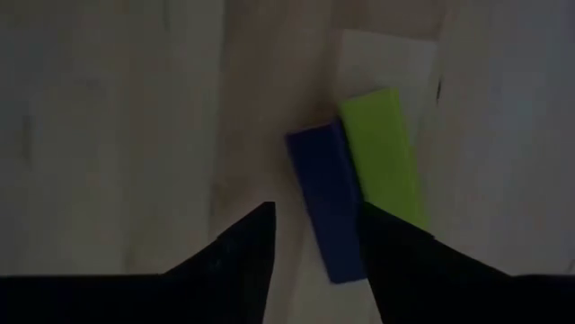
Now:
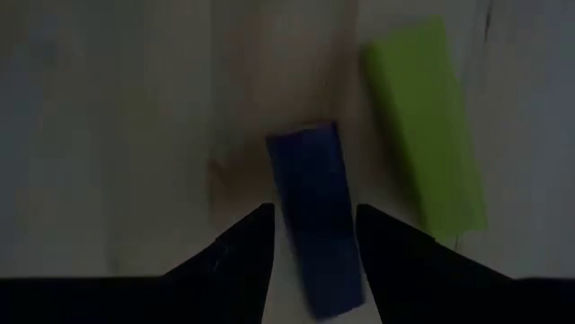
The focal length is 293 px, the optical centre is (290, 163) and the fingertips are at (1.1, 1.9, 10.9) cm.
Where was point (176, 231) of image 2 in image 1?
[181, 233]
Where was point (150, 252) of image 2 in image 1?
[158, 248]
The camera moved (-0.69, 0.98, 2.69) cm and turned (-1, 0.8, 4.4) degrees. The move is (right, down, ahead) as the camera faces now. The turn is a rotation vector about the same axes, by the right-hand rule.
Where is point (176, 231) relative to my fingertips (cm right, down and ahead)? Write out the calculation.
Same point in image 1: (181, 233)
Lens distortion: small
Without the rotation = (181, 233) rotated by (1, -0.8, -4.4) degrees = (182, 236)
Disparity in x = 182 - 176 = 6 px, too small to triangulate
Depth by eye ≈ 12.7 cm
Right of the camera = (x - centre x) · depth / focal length = (176 - 290) · 12.7 / 293 = -4.9 cm
Down from the camera = (y - centre y) · depth / focal length = (231 - 163) · 12.7 / 293 = 2.9 cm
From the fingertips = (right, down, depth) - fingertips = (-4.9, 2.9, 12.7) - (1.1, 1.9, 10.9) = (-6.0, 1.0, 1.8) cm
Would the fingertips close on that exact spot? no
